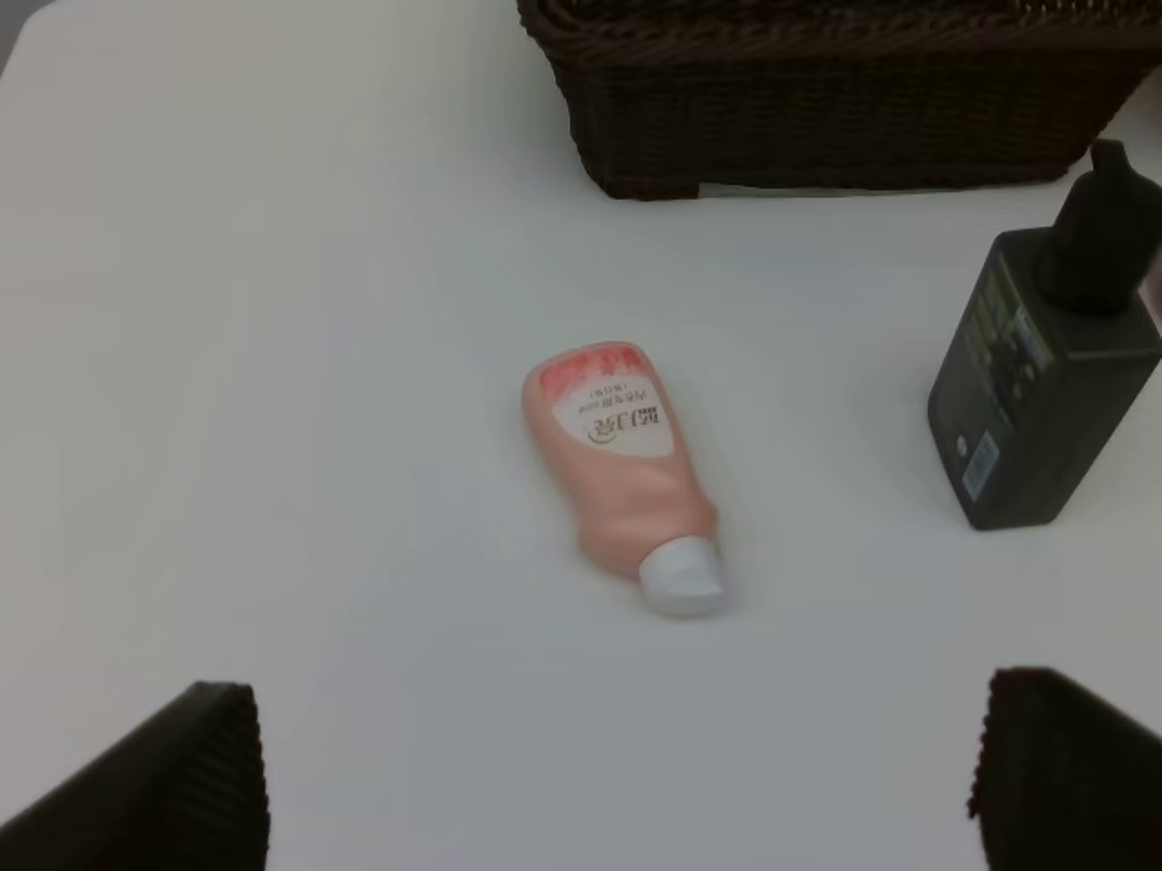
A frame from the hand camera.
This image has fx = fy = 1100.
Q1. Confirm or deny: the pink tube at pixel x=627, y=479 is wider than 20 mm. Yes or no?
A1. Yes.

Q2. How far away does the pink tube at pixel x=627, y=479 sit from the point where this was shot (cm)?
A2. 39.8 cm.

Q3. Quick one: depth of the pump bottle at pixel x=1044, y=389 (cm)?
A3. 35.3 cm.

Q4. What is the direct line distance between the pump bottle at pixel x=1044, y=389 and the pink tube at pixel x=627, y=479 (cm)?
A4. 14.2 cm.

